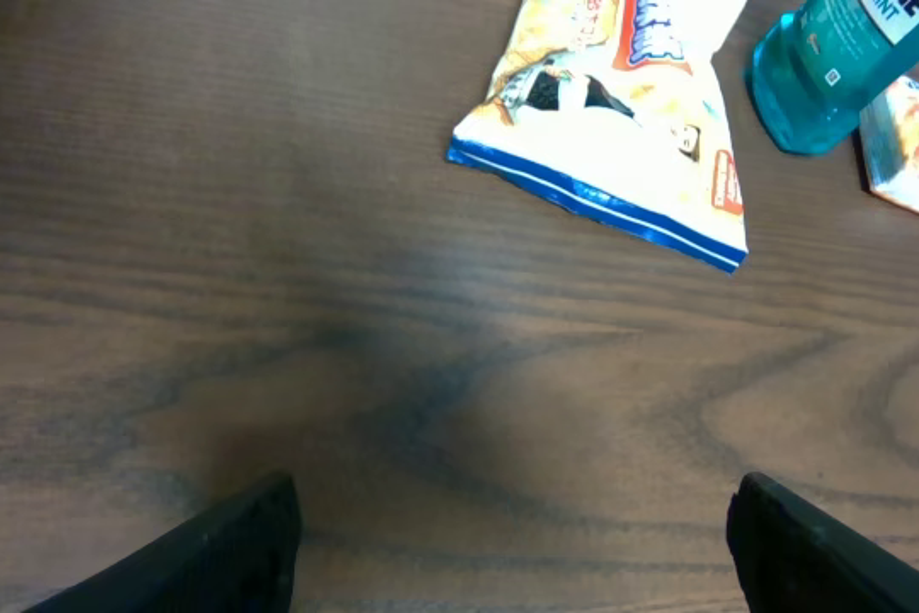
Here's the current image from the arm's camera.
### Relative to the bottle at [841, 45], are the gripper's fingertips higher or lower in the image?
lower

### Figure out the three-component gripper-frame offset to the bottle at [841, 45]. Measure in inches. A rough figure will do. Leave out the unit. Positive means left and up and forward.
-6, +3, +8

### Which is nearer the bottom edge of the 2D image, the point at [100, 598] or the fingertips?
the point at [100, 598]

